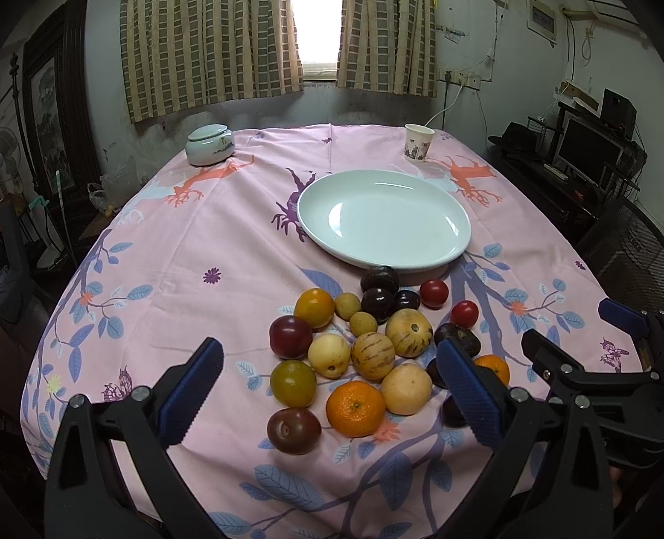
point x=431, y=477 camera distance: 5.4 in
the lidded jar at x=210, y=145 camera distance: 21.5 in
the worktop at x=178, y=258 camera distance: 13.1 in
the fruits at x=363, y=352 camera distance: 8.1 in
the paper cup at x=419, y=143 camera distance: 21.0 in
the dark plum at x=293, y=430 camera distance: 6.3 in
